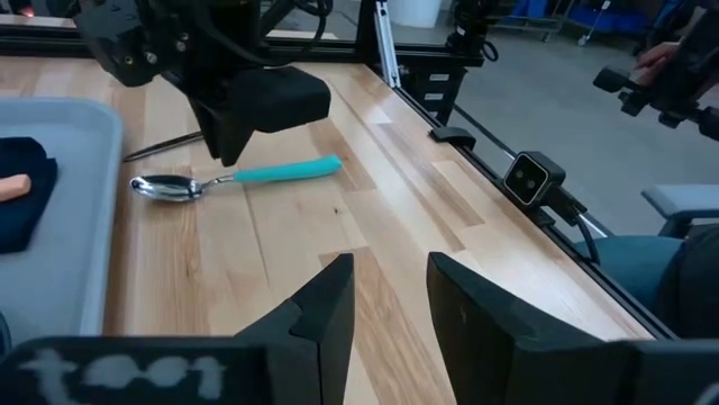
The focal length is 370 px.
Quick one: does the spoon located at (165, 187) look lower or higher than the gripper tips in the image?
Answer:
higher
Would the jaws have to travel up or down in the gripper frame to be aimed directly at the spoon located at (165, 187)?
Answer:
down
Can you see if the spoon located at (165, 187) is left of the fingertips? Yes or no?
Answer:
yes
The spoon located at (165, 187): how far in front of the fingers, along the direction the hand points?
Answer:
7.9 in
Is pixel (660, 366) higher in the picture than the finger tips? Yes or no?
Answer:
no
